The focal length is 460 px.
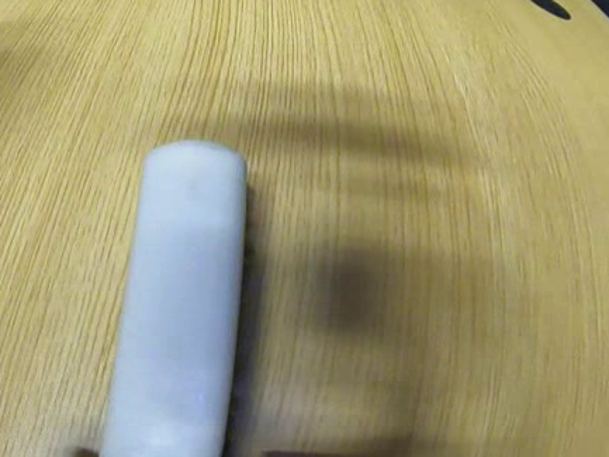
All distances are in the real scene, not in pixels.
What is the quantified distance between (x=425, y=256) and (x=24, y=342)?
0.552ft

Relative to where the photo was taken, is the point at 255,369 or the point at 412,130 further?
the point at 412,130

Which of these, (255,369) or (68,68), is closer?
(255,369)

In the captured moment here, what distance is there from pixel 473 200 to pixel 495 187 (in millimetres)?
19

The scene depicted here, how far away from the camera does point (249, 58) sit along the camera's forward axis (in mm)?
231

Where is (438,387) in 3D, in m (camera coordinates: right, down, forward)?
(0.057, 0.064, 0.161)

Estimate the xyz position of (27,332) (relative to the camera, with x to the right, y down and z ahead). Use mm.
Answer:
(-106, 45, 145)

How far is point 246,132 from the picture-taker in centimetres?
20.5

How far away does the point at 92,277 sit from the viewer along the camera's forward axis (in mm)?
161

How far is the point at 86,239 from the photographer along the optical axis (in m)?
0.168

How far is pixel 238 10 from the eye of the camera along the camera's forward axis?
25.4 centimetres

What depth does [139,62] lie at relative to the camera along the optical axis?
0.729 ft

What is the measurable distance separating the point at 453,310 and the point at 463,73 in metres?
0.163

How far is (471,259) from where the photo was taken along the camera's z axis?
189 millimetres

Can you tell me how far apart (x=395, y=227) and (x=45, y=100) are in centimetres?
18.8

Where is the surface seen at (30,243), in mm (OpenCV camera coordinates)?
(-114, 5, 163)

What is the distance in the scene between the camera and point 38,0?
0.256 metres

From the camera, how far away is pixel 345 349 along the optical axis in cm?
16.2

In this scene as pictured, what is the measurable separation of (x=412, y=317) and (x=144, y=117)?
6.17 inches

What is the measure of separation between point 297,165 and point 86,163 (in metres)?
0.095

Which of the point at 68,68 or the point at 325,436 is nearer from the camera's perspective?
the point at 325,436
